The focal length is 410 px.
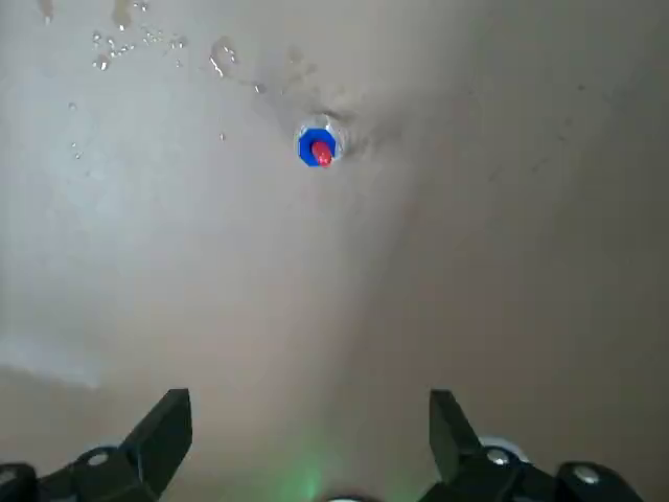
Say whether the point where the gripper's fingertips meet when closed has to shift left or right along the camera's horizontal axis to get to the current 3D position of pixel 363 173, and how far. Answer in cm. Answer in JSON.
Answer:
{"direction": "right", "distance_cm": 4.2}

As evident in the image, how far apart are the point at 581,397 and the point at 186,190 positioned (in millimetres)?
627

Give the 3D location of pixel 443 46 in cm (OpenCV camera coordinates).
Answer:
(11.9, -22.7, 44.2)

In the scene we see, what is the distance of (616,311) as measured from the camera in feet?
1.772

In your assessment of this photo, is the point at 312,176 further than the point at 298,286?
No

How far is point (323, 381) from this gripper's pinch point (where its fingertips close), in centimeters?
46.3

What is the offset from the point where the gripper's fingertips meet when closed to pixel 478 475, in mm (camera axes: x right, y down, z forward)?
(40, -5, -66)

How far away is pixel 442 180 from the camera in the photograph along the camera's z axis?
1.613ft

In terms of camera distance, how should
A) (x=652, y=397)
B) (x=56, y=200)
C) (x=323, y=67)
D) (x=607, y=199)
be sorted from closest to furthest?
(x=323, y=67) < (x=607, y=199) < (x=56, y=200) < (x=652, y=397)

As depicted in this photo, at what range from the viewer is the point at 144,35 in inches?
17.82

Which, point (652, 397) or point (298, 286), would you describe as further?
point (652, 397)

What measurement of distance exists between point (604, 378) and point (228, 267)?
55.5 cm

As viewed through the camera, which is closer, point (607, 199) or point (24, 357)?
point (607, 199)

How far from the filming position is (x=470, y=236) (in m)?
0.514

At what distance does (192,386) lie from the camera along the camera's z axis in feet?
2.007

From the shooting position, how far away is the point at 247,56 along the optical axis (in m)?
0.455

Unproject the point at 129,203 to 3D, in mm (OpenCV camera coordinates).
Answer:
(-267, -64, 520)

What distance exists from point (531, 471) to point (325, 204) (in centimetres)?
43.2

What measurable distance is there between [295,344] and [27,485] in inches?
19.42

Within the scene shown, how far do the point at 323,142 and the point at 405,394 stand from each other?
40.1 cm

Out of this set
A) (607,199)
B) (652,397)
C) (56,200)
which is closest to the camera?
(607,199)

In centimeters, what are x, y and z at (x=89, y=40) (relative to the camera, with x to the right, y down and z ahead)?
(-28.1, -24.2, 45.7)

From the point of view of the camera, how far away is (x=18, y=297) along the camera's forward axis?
22.60 inches

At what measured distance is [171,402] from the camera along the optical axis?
125 mm

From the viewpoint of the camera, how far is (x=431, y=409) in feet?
0.452

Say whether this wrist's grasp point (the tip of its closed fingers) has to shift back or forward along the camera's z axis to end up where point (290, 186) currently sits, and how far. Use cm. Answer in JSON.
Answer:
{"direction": "forward", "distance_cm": 34.8}

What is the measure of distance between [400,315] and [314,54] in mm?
344
